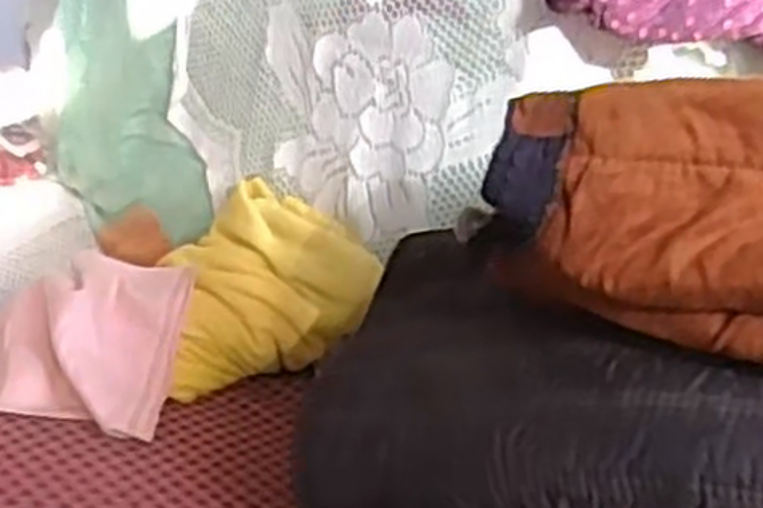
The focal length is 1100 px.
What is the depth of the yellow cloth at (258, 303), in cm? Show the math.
Edge pixels: (255, 176), (254, 376)
Actual span ~ 18.6 cm
Span in pixels = sqrt((255 - 254)**2 + (376 - 176)**2) = 200 px
Depth = focal length * actual span / span in pixels = 1100 * 18.6 / 200 = 102.3 cm
